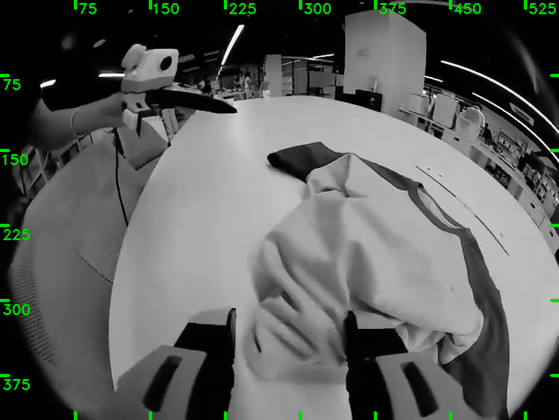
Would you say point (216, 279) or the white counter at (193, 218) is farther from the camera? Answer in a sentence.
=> I think the white counter at (193, 218).
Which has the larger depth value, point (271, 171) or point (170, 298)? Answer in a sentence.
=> Point (271, 171) is more distant.
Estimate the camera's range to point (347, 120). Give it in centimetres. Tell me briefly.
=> About 60.4 centimeters.
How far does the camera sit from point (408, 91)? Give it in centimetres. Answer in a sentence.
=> It's roughly 157.2 centimeters from the lens.
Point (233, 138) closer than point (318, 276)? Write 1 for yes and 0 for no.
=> 0
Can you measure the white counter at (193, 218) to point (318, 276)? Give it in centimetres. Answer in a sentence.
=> I'd say 16.8 centimeters.
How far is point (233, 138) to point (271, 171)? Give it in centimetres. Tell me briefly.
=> ~24.1 centimeters
